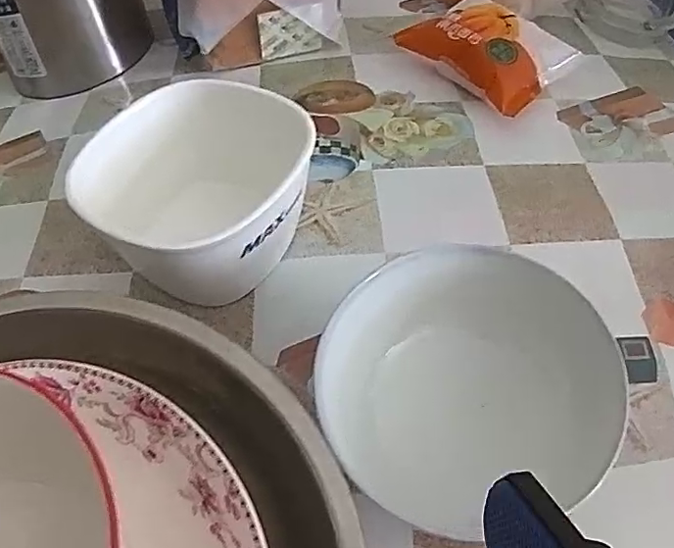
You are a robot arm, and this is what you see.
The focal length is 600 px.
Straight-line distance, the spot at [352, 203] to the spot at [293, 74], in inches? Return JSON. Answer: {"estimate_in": 5.2}
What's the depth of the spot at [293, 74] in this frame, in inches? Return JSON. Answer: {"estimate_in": 16.0}
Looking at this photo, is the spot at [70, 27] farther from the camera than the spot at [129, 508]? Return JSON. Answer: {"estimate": true}
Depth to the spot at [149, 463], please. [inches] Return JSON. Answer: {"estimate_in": 7.9}
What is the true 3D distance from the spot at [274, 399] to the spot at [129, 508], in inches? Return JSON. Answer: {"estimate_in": 2.7}
